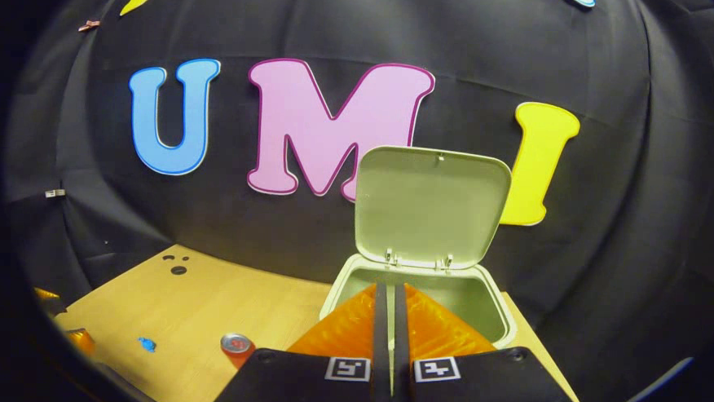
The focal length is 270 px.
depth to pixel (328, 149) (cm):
47.8
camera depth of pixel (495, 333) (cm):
22.5
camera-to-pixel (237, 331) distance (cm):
48.4
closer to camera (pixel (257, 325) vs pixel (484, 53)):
pixel (484, 53)
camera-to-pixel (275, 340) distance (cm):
47.8
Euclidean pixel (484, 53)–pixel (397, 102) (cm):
19.9
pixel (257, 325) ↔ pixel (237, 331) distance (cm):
5.3
